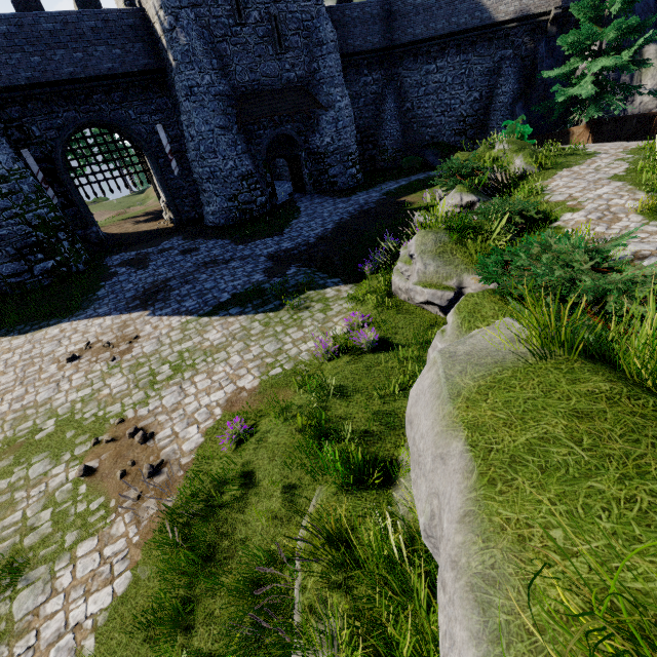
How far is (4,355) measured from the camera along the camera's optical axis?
35.8 feet

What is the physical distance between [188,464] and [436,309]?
6.42 m

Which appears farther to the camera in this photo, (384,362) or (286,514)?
(384,362)

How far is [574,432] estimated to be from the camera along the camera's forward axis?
217 centimetres

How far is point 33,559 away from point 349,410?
575cm

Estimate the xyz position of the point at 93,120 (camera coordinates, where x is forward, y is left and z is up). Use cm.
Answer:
(1847, 1319, 1169)

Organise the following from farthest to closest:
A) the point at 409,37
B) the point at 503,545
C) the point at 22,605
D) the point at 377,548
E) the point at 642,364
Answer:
1. the point at 409,37
2. the point at 22,605
3. the point at 377,548
4. the point at 642,364
5. the point at 503,545

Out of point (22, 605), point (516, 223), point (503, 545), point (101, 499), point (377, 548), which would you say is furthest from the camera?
point (516, 223)

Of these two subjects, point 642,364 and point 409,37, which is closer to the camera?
point 642,364

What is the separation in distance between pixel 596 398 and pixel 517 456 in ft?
2.54

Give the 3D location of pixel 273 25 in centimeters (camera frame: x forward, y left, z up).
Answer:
(1881, 315, 1737)

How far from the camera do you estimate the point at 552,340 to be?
2732 millimetres

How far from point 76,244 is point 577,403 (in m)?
22.7

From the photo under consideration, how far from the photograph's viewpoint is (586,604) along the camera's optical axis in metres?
1.46

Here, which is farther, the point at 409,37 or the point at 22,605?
the point at 409,37

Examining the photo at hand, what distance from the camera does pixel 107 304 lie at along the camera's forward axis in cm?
1348

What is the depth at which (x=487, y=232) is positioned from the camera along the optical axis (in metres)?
7.20

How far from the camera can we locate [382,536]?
3840 millimetres

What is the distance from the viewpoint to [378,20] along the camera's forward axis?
75.5ft

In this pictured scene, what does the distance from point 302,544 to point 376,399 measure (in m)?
2.69

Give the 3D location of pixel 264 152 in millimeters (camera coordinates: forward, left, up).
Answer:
(21406, 4181, 11472)

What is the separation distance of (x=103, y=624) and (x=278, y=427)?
11.6 feet

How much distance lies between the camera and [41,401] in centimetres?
866
